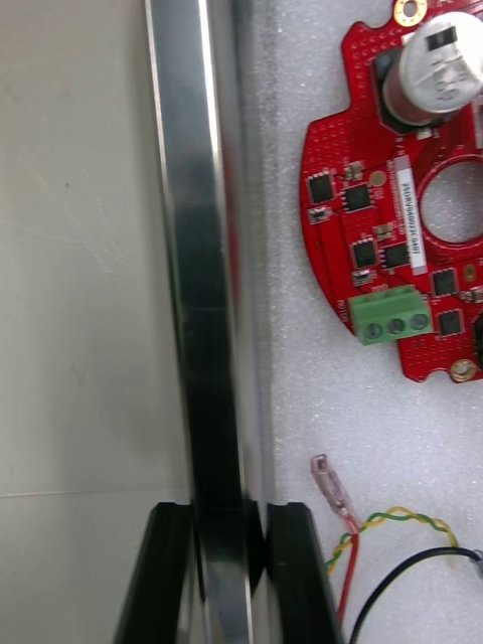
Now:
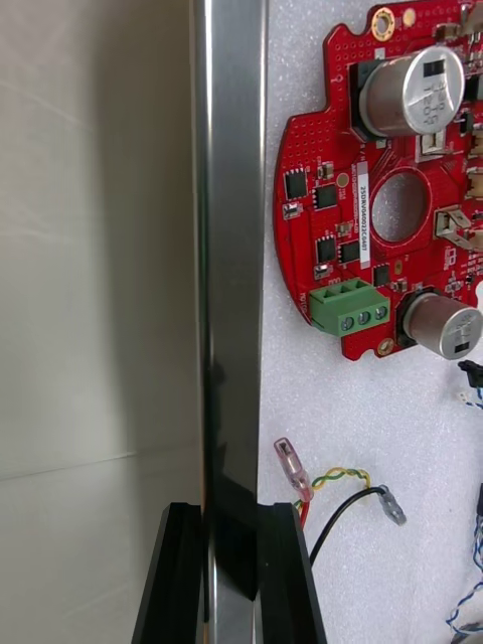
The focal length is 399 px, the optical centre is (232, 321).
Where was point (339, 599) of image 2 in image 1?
out of view
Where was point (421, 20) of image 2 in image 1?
out of view
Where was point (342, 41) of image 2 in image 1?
moved
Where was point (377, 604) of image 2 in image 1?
out of view
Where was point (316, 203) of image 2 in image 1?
moved
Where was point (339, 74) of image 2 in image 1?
moved
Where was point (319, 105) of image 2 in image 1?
moved
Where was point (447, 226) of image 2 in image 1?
out of view
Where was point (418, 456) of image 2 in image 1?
out of view
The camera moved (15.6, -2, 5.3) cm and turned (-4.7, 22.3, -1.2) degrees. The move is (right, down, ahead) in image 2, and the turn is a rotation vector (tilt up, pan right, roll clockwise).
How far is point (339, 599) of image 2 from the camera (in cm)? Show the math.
Same point in image 1: out of view, so can't triangulate
Estimated depth ~ 20.9 cm
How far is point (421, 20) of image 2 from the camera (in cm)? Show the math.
Same point in image 1: out of view, so can't triangulate
Estimated depth ~ 12.1 cm
